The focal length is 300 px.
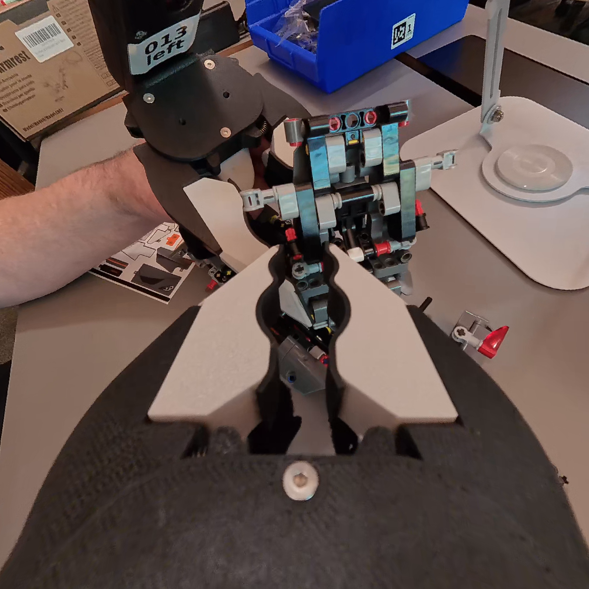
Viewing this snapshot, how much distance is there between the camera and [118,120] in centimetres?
51.0

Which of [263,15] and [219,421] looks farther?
[263,15]

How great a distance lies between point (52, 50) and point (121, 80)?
1.651 ft

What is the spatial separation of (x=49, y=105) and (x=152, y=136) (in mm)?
550

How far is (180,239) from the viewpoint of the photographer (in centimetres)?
34.2

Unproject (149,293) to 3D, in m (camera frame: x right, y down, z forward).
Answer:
(-0.149, -0.003, 0.315)

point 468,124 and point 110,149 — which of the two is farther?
point 110,149

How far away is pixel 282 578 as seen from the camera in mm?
43

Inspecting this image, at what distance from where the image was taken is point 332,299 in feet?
0.346

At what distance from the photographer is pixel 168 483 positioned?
52 millimetres

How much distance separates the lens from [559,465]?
7.14 inches

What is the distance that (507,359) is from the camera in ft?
0.696

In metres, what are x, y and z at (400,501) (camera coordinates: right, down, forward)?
(0.017, 0.032, 0.049)

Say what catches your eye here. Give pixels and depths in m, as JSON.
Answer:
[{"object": "model", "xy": [349, 181], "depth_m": 0.138}, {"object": "blue bin", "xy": [352, 24], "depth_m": 0.346}, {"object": "sticker sheet", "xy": [146, 269], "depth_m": 0.331}, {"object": "forearm", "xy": [46, 227], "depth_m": 0.272}]

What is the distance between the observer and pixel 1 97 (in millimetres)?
466

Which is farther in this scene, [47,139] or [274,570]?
[47,139]

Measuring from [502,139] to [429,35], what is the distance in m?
0.266

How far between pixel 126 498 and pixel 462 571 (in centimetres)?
5.0
